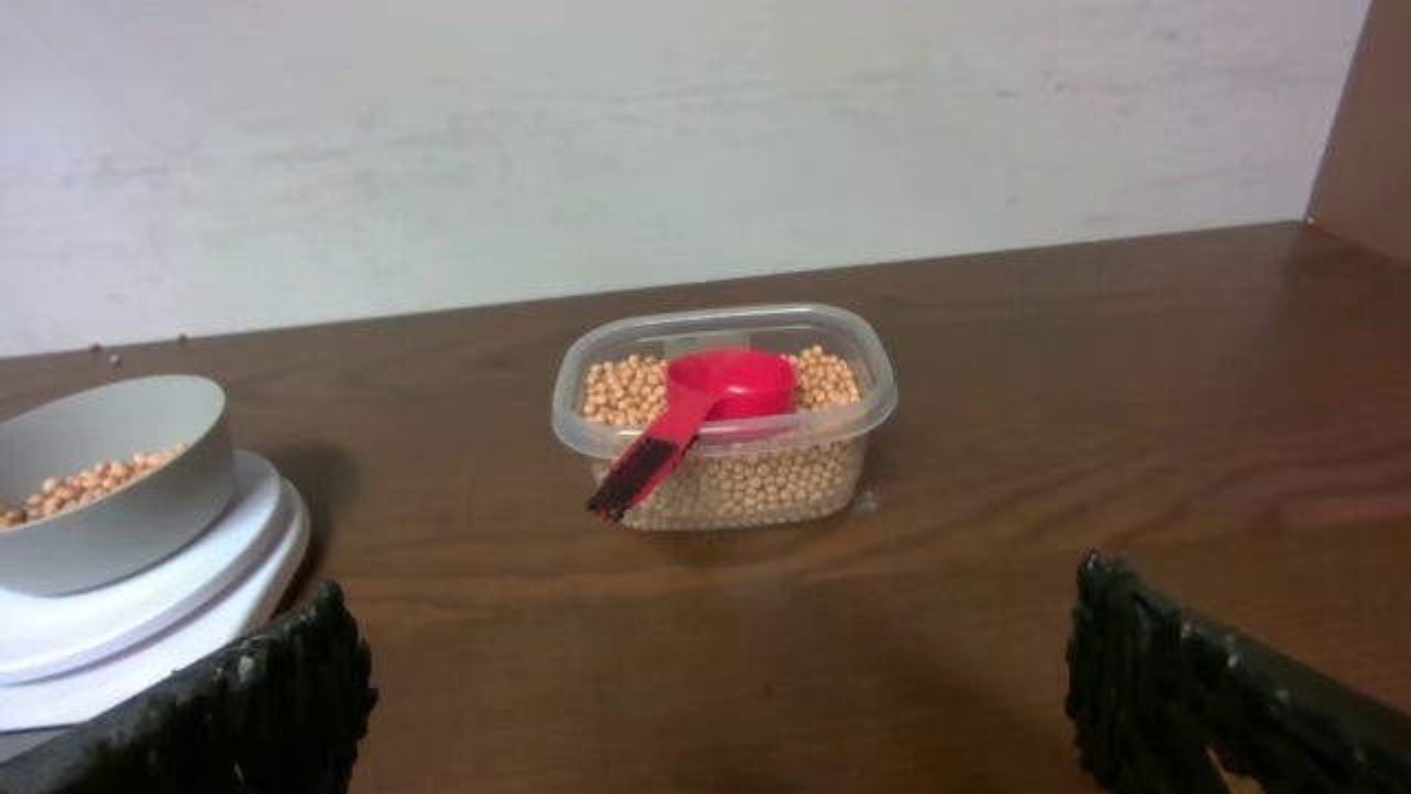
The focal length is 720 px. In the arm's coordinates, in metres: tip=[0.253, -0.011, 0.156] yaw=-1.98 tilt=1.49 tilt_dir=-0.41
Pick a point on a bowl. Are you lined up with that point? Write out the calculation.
Bowl: pixel (76, 550)
Going straight down, the gripper lands: below the image
Gap right in the image ≈ -0.257 m
Gap up in the image ≈ 0.147 m
Image right, in the arm's axes = (cos(yaw), sin(yaw)) = (cos(-1.98), sin(-1.98)) = (-0.398, -0.917)
Image up, in the arm's axes = (-sin(yaw), cos(yaw)) = (0.917, -0.398)
Move = gap right × image right + gap up × image up = -0.257 × (-0.398, -0.917) + 0.147 × (0.917, -0.398) = (0.237, 0.177) m
Target = tip + move = (0.253, -0.011) + (0.237, 0.177) = (0.490, 0.166) m
Length of the move = √(0.237² + 0.177²) = 0.296 m
Lined up (within 0.02 m)? 0.296 ≥ 0.02, so no
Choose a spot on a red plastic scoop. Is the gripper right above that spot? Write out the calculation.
Red plastic scoop: pixel (757, 378)
Going straight down, the gripper lands: below the image
Gap right in the image ≈ 0.019 m
Gap up in the image ≈ 0.247 m
Image right, in the arm's axes = (cos(yaw), sin(yaw)) = (cos(-1.98), sin(-1.98)) = (-0.398, -0.917)
Image up, in the arm's axes = (-sin(yaw), cos(yaw)) = (0.917, -0.398)
Move = gap right × image right + gap up × image up = 0.019 × (-0.398, -0.917) + 0.247 × (0.917, -0.398) = (0.219, -0.116) m
Target = tip + move = (0.253, -0.011) + (0.219, -0.116) = (0.472, -0.127) m
Length of the move = √(0.219² + (-0.116)²) = 0.248 m
Lined up (within 0.02 m)? 0.248 ≥ 0.02, so no
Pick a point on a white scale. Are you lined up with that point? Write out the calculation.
White scale: pixel (95, 642)
Going straight down, the gripper lands: below the image
Gap right in the image ≈ -0.249 m
Gap up in the image ≈ 0.127 m
Image right, in the arm's axes = (cos(yaw), sin(yaw)) = (cos(-1.98), sin(-1.98)) = (-0.398, -0.917)
Image up, in the arm's axes = (-sin(yaw), cos(yaw)) = (0.917, -0.398)
Move = gap right × image right + gap up × image up = -0.249 × (-0.398, -0.917) + 0.127 × (0.917, -0.398) = (0.216, 0.178) m
Target = tip + move = (0.253, -0.011) + (0.216, 0.178) = (0.469, 0.167) m
Length of the move = √(0.216² + 0.178²) = 0.280 m
Lined up (within 0.02 m)? 0.280 ≥ 0.02, so no
